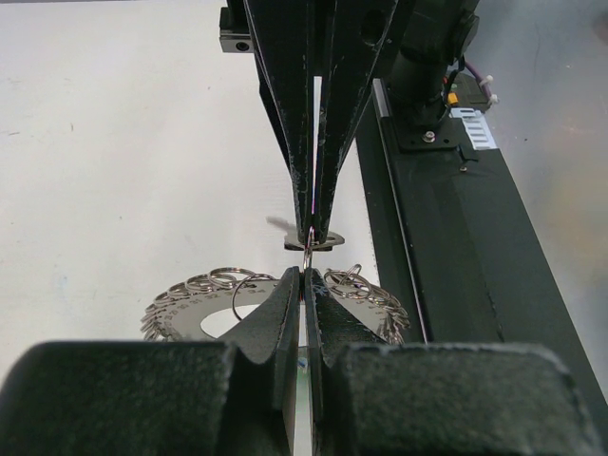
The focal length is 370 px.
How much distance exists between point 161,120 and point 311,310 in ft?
1.424

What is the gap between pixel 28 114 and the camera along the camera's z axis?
1.526 ft

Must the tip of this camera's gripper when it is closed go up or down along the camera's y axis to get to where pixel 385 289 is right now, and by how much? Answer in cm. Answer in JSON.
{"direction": "down", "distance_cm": 3.5}

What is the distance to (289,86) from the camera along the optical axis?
0.400 ft

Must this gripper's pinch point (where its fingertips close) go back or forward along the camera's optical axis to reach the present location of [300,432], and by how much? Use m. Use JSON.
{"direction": "forward", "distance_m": 0.140}

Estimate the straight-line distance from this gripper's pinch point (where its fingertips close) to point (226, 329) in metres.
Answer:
0.207

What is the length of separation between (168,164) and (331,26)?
13.92 inches

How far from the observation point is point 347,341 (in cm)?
7.8

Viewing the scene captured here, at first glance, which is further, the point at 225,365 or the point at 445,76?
the point at 445,76

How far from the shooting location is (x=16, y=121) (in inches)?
18.07

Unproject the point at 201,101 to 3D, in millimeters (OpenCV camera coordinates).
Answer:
(-134, -171, 477)

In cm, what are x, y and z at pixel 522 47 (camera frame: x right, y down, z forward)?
(31.4, -26.9, 53.3)

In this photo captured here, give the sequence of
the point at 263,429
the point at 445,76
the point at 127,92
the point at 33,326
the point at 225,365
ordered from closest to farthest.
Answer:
the point at 225,365 < the point at 263,429 < the point at 33,326 < the point at 445,76 < the point at 127,92

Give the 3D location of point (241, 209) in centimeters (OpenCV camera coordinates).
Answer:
(-6.8, -2.6, 39.4)

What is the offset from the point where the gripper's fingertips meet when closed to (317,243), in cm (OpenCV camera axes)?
(0.6, -1.3, 0.7)

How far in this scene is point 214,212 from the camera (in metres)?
0.392

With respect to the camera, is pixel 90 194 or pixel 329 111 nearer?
pixel 329 111

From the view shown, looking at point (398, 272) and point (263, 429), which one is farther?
point (398, 272)

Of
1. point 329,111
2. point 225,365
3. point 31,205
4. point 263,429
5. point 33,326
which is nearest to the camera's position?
point 225,365

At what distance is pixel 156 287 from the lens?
1.145 feet

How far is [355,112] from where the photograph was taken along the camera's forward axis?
0.126 m

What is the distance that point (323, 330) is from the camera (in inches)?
3.39

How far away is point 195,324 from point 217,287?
2.9 centimetres

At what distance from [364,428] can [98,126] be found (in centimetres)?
51.8

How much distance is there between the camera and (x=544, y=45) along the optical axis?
21.06 inches

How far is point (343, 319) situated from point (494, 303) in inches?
11.83

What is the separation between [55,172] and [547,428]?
50.1cm
